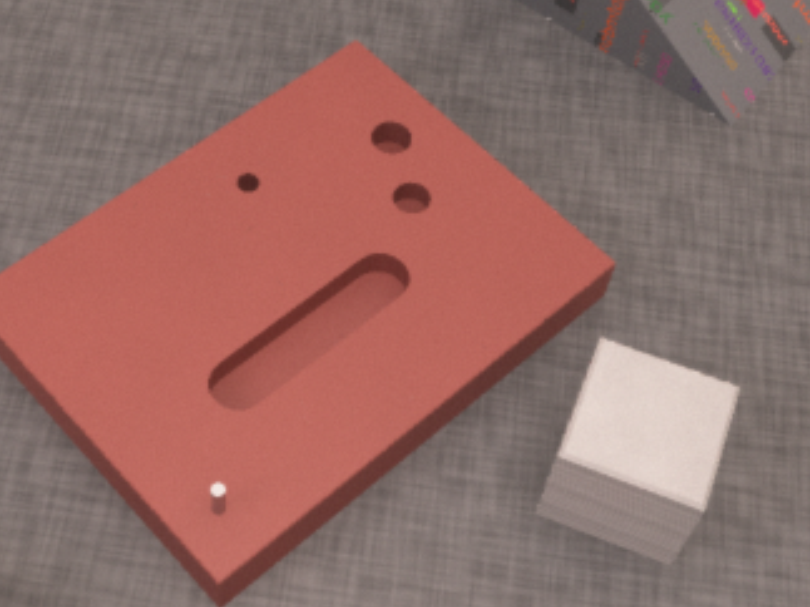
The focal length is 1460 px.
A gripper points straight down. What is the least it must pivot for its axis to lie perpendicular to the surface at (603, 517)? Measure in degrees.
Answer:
Roughly 90°
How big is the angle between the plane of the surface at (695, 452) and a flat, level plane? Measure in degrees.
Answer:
Roughly 0°
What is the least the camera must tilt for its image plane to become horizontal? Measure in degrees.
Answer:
Roughly 32°
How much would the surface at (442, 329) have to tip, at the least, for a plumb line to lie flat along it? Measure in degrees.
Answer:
Roughly 90°
